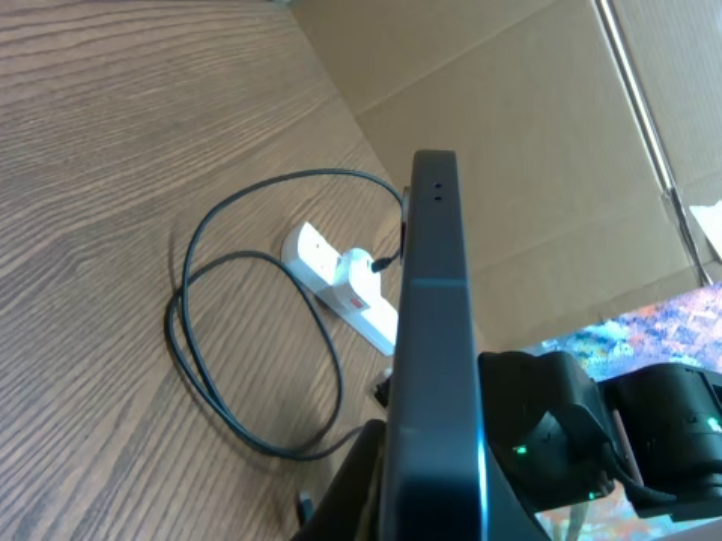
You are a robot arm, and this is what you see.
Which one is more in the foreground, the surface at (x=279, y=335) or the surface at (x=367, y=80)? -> surface at (x=279, y=335)
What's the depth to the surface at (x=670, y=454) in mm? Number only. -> 263
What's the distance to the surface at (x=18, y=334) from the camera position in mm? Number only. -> 278
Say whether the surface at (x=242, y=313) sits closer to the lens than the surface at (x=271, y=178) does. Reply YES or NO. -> YES
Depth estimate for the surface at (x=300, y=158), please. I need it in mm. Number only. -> 638
